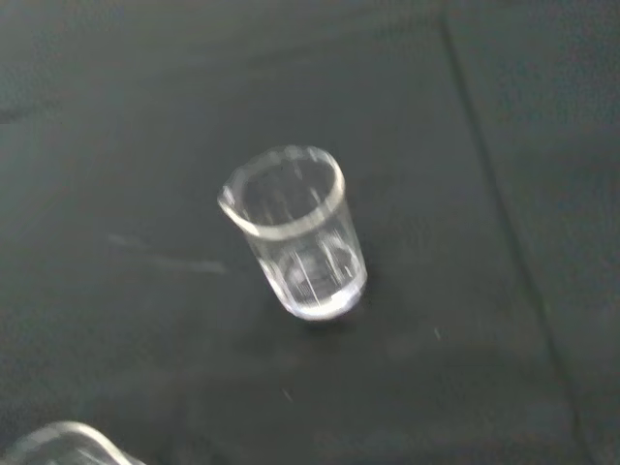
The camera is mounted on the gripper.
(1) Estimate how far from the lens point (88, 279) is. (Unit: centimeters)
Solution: 46.0 cm
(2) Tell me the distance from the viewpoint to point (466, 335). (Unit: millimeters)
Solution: 357 mm
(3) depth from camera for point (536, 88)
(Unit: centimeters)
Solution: 47.4 cm
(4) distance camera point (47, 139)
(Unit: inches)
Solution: 23.3 in
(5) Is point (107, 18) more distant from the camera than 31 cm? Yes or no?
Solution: Yes
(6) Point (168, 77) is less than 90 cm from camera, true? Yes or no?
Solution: Yes
